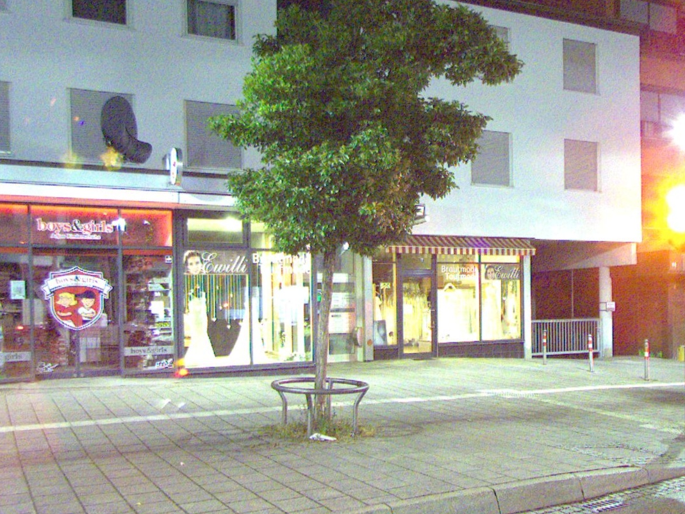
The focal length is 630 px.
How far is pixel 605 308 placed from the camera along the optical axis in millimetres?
21299

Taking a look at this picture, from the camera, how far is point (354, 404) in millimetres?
9119

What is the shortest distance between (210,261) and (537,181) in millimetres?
11004

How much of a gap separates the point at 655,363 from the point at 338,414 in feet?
41.7

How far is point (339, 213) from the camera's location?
675 centimetres

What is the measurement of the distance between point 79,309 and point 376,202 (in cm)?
708

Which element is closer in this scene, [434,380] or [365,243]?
[365,243]

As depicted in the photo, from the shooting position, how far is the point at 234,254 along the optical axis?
12.4 meters

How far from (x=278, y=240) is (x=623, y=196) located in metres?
16.3

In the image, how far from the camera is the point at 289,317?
14.4 meters

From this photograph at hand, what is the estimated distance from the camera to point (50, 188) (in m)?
10.5

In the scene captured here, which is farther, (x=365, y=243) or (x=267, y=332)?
(x=267, y=332)

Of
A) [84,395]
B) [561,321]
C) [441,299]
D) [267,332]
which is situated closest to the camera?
[84,395]

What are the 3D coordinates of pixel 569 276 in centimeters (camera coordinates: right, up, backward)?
(890, -74, -2461)

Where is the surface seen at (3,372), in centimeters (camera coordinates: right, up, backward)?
(-598, -196, -1109)

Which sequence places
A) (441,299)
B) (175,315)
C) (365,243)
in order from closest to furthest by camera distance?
1. (365,243)
2. (175,315)
3. (441,299)

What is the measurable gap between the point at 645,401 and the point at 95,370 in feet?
31.2

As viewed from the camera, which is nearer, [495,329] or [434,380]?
[434,380]

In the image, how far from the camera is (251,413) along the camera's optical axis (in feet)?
27.3

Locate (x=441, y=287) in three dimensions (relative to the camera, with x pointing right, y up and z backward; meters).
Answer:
(2.98, -0.88, -18.89)

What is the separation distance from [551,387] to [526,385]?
1.48 ft

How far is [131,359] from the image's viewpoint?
11.4m

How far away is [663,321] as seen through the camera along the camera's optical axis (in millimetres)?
21267
